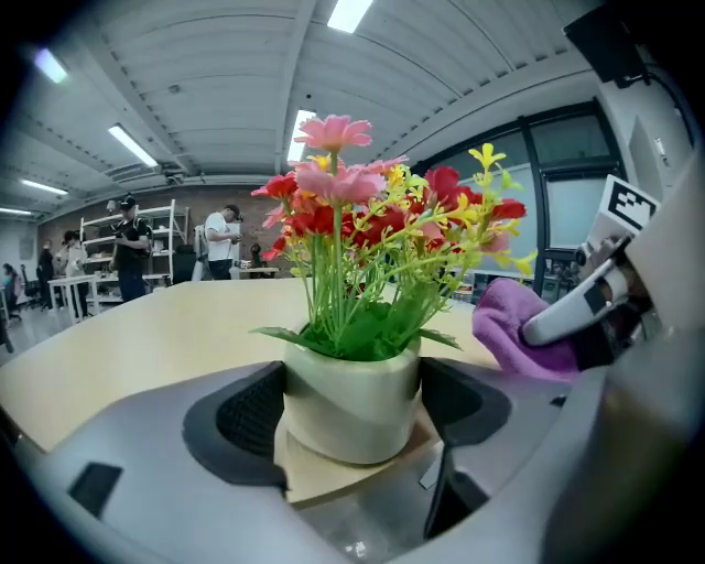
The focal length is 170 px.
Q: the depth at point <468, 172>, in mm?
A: 1795 mm
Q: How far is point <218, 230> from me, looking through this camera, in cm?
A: 160.3 cm
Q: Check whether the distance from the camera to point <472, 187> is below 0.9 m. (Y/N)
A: N
